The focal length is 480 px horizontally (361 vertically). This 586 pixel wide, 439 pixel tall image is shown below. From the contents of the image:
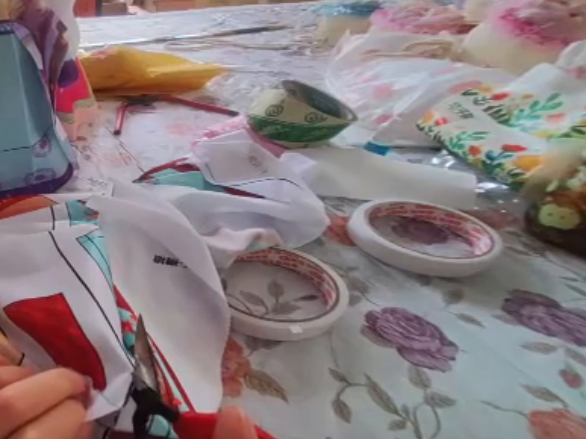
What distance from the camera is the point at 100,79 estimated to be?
0.595 metres

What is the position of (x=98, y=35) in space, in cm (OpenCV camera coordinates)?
(-34.1, -47.5, 87.5)

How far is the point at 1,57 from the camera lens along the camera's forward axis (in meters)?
0.278

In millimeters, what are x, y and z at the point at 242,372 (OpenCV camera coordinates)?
(-27, 115, 296)

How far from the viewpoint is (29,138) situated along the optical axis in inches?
13.16

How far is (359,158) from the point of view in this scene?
1.673 ft

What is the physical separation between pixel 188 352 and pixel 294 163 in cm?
26.6

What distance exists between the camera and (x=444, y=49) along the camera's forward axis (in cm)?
75.5

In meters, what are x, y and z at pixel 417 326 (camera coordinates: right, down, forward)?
(0.066, 0.088, 0.370)

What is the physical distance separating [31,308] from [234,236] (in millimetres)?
166

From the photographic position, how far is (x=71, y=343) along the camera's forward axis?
197mm

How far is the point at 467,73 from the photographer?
631mm

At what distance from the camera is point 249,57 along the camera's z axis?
84.5cm

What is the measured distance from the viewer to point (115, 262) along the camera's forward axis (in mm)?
292
